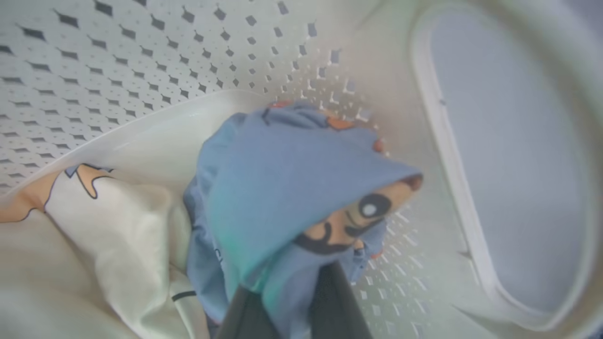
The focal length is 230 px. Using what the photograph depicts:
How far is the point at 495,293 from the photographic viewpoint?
0.21 metres

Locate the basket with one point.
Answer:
(141, 56)
